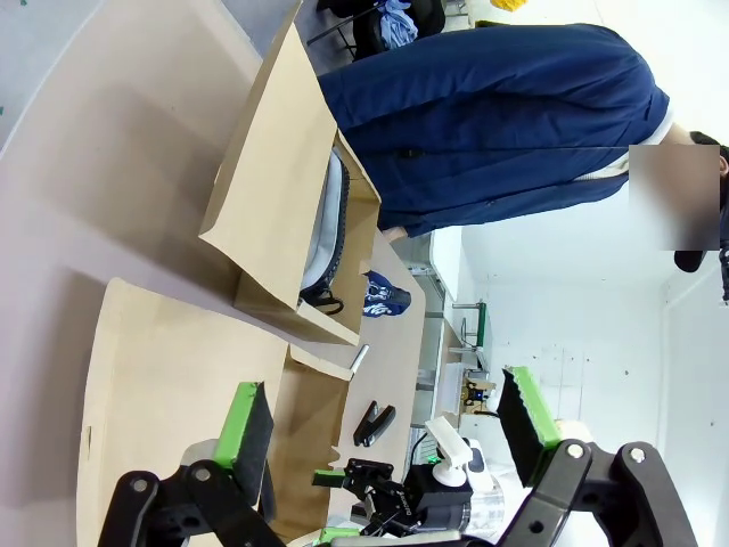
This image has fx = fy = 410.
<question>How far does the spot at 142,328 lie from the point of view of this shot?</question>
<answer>around 0.264 m</answer>
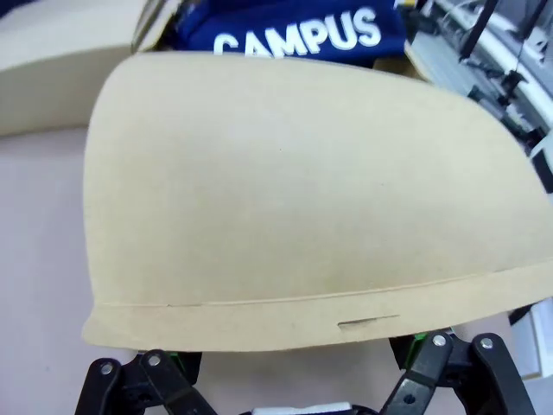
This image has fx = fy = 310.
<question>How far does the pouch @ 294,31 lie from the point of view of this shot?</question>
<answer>around 0.226 m</answer>
